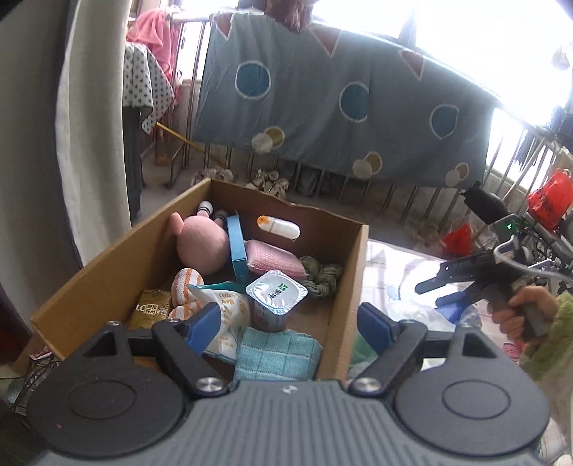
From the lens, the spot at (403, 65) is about 1.085 m away.
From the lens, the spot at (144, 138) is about 1.405 m away.
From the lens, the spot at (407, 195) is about 1.566 m away.
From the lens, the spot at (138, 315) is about 0.298 m away.
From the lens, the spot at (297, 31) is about 0.890 m away.
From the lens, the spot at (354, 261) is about 0.364 m away.
